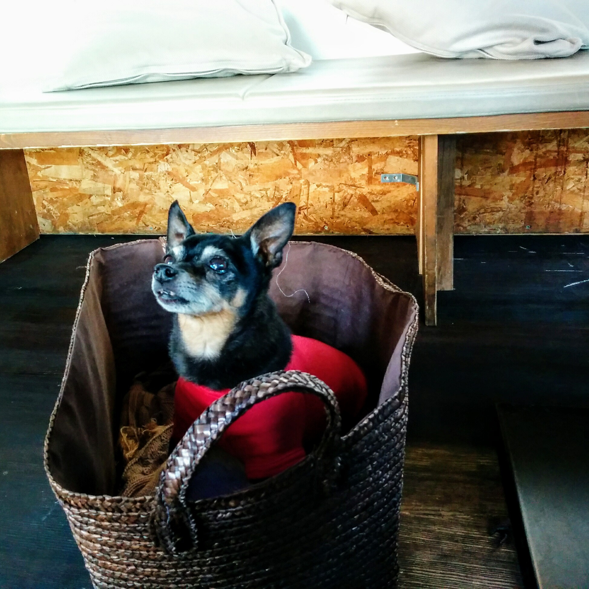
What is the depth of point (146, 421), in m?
1.24
